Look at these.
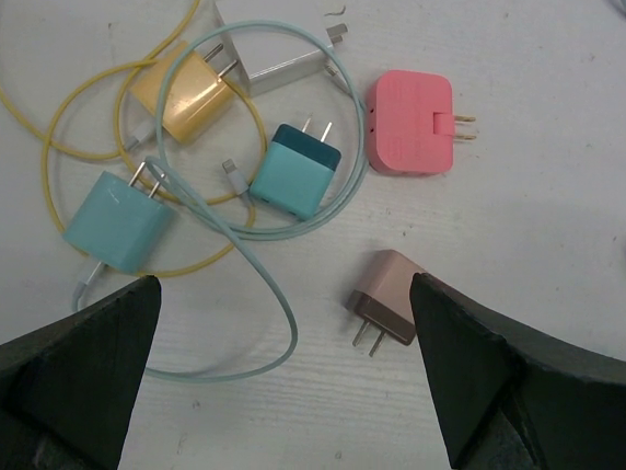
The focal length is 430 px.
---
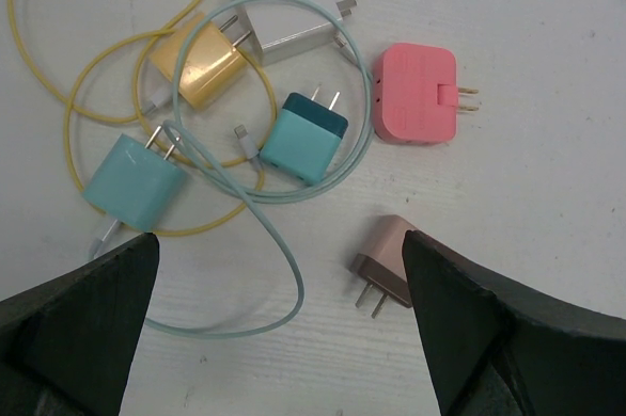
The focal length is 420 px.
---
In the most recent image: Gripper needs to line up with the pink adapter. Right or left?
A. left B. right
B
